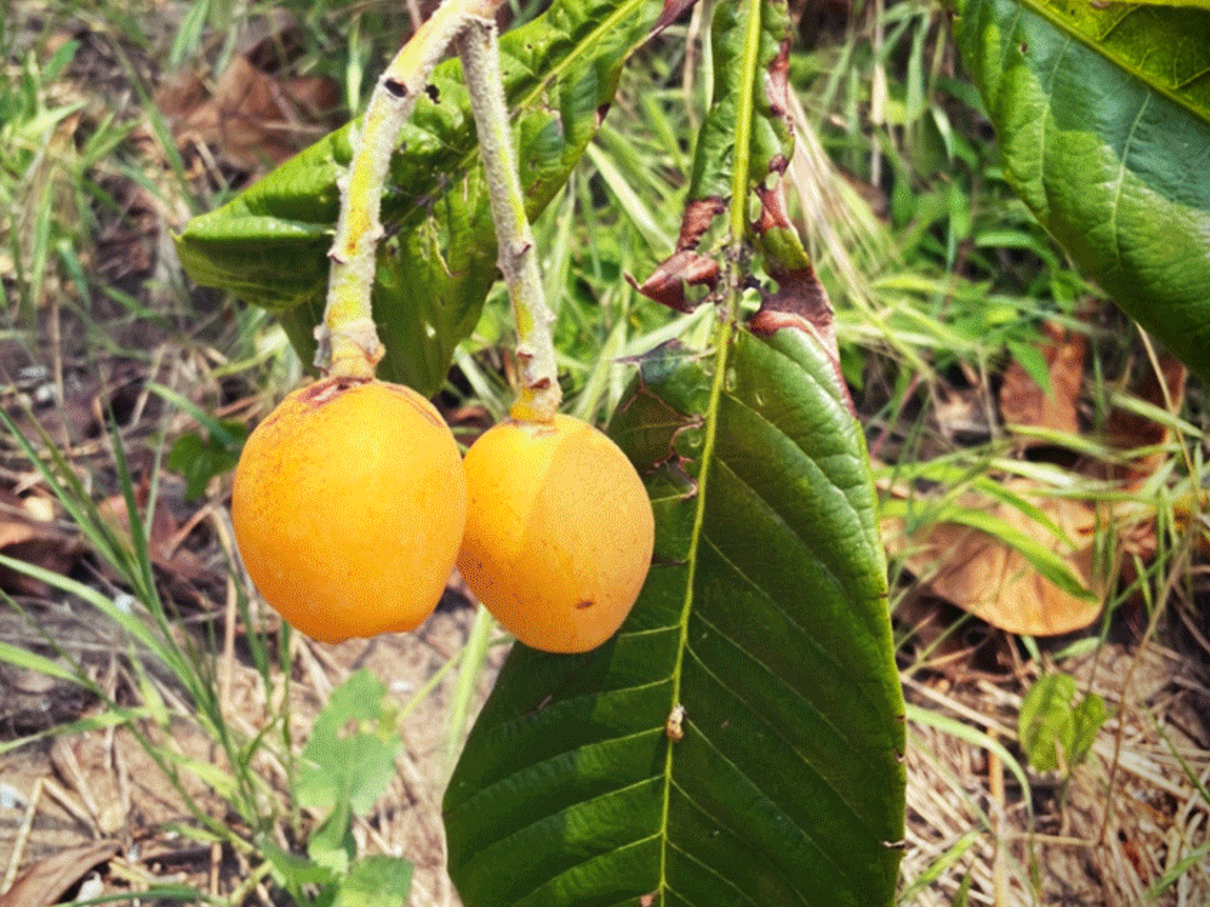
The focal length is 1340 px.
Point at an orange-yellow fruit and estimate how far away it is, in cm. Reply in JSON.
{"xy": [350, 509], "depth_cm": 19.2}
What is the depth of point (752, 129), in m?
0.274
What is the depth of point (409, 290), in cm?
29.6
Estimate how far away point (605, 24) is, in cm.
27.8
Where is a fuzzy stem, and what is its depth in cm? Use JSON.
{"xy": [443, 34], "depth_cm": 21.2}
